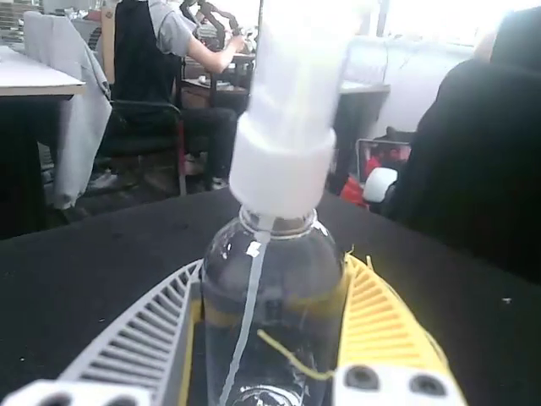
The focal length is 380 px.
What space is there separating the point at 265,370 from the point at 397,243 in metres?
0.34

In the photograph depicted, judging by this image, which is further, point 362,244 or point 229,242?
point 362,244

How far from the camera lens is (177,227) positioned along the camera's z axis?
40.1cm

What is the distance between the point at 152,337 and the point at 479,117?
58.2 cm

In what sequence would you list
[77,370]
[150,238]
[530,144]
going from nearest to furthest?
[77,370] < [150,238] < [530,144]

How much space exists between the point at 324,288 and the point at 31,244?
33.1 cm

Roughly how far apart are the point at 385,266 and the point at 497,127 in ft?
0.98

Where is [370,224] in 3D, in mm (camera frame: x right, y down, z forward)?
(128, 31, 447)

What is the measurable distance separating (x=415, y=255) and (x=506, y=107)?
0.27 meters

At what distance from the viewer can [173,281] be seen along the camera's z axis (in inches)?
4.38

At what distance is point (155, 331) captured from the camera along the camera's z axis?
0.09 m

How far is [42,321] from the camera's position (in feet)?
0.88

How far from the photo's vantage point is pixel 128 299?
0.30 metres

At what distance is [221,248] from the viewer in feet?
0.36

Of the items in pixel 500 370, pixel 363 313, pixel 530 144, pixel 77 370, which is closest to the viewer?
pixel 77 370

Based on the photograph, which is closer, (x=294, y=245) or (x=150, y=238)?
(x=294, y=245)

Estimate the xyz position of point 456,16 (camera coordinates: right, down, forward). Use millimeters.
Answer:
(851, -792, 1681)

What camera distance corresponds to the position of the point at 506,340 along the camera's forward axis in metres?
0.30

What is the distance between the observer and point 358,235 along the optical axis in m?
0.42

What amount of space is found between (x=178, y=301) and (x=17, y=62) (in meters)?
1.31

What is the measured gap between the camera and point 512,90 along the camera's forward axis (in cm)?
50.9

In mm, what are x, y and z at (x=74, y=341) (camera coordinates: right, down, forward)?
(-124, 95, 257)

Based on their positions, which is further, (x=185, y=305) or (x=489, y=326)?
(x=489, y=326)
